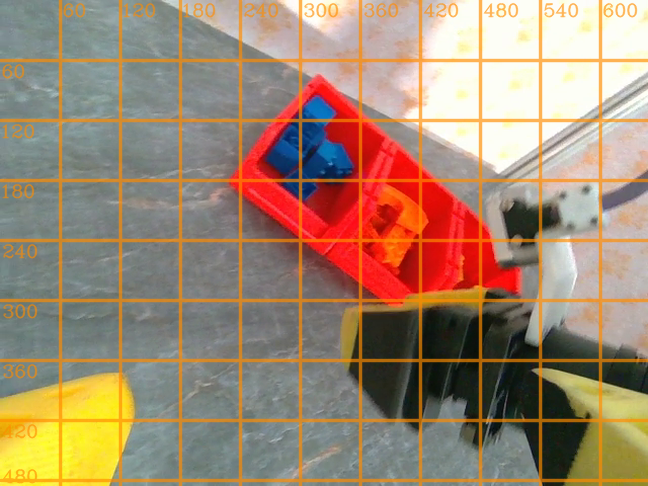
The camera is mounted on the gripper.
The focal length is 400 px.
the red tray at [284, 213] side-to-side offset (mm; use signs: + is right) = -40
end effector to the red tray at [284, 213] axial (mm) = 296
